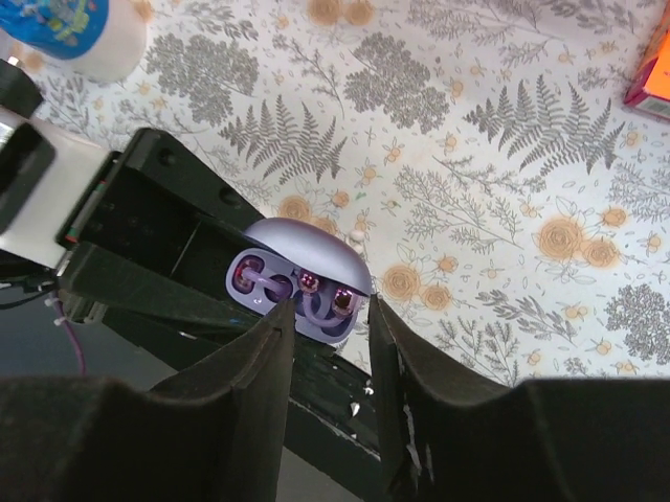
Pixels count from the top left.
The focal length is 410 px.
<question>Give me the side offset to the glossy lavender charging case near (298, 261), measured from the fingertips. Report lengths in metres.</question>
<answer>Left 0.014 metres.</answer>
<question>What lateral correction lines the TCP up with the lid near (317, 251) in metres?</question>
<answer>Left 0.006 metres.</answer>
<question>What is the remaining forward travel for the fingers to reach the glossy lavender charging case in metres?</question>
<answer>0.026 metres.</answer>
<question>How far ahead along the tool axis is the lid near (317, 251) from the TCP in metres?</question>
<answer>0.030 metres.</answer>
